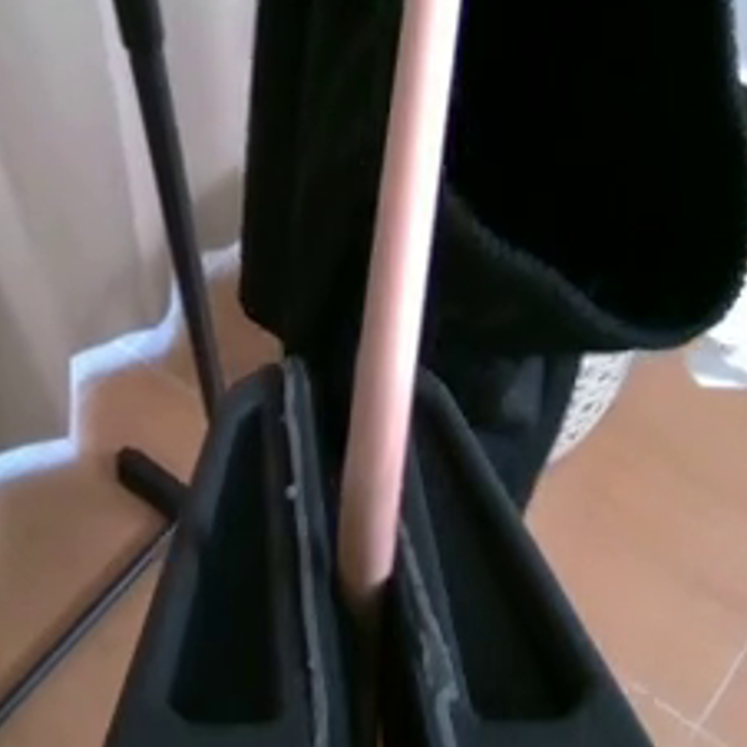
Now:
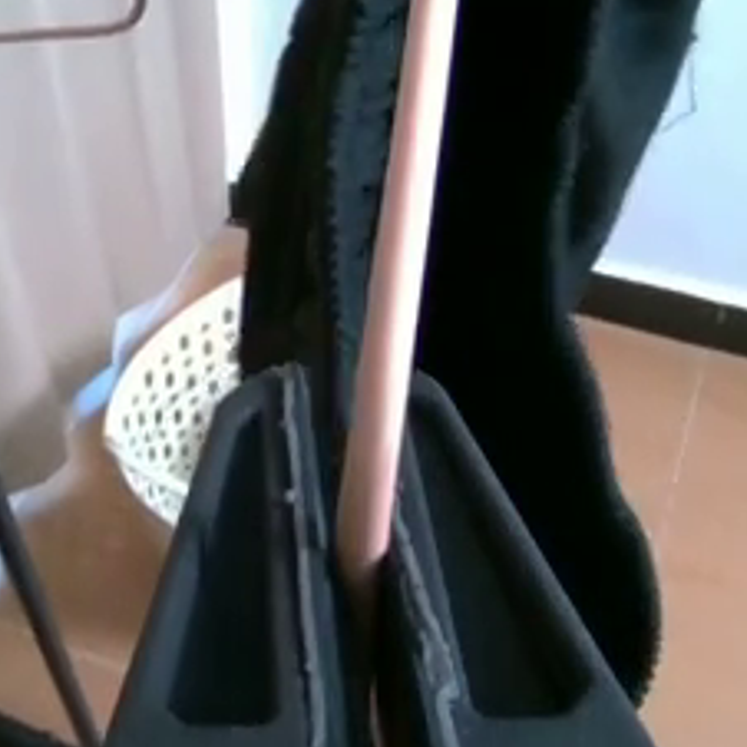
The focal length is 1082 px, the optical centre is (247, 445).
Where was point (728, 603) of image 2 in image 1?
out of view
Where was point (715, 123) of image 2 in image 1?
out of view
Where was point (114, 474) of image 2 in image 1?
hidden
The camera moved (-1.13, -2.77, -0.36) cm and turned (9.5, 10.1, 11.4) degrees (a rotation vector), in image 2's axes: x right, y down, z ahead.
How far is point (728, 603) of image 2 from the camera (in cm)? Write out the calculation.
In image 1: out of view, so can't triangulate
Estimated depth ≈ 135.1 cm
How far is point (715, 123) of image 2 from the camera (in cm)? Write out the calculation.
In image 1: out of view, so can't triangulate
Estimated depth ≈ 146.1 cm
